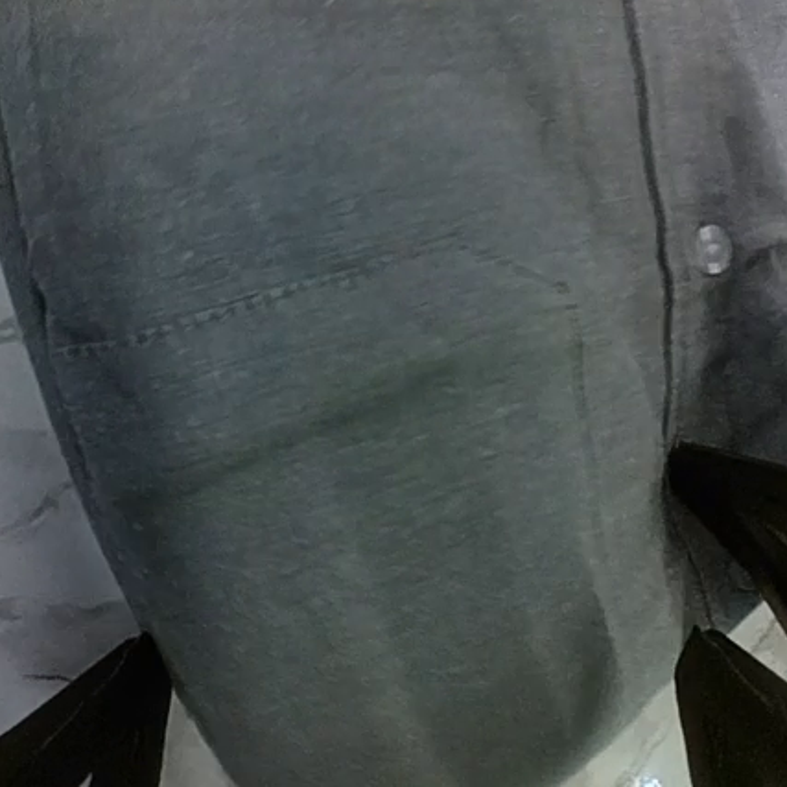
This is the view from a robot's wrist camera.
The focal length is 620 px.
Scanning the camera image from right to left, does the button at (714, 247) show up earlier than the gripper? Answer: Yes.
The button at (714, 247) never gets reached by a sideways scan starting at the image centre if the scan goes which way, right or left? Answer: Left.
